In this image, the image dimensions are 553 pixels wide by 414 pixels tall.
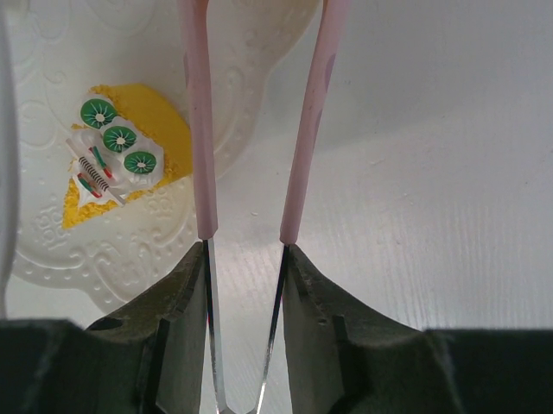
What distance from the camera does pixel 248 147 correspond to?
177mm

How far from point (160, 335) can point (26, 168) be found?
17.4 cm

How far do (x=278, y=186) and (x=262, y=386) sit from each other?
13.9 cm

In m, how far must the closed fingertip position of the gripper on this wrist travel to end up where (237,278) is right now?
0.063

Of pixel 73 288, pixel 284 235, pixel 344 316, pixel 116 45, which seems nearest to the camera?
pixel 344 316

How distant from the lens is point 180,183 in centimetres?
18.6

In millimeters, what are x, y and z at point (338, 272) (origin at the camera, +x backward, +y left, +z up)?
(-203, -33, -36)

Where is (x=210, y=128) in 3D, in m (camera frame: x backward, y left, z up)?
(-0.172, 0.031, 0.036)

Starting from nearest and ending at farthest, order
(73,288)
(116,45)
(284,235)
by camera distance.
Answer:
(116,45) → (284,235) → (73,288)

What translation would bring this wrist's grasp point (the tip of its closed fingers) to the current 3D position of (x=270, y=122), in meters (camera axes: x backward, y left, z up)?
(-0.023, -0.009, 0.056)

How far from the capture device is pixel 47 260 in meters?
0.208

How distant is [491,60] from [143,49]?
149mm

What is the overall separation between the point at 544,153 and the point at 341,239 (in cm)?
9.8

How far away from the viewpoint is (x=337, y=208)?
188 mm

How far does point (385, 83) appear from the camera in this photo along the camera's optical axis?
0.540 feet

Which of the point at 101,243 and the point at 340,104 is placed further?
the point at 101,243

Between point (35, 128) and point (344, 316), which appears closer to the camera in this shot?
point (344, 316)

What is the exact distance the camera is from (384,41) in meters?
0.158

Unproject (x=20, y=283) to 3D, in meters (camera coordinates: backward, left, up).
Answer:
(-0.216, 0.157, -0.047)

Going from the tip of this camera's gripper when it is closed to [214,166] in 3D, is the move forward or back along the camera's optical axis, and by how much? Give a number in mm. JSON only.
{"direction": "forward", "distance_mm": 32}

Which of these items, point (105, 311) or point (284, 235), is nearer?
point (284, 235)

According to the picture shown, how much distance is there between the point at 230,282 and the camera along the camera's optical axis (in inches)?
8.20

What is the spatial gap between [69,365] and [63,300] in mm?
224

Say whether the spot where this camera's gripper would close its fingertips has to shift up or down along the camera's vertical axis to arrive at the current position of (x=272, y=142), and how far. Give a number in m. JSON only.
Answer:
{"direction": "up", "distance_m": 0.047}

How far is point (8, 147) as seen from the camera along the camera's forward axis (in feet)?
0.599

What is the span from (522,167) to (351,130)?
0.080 meters

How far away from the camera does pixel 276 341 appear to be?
0.738ft
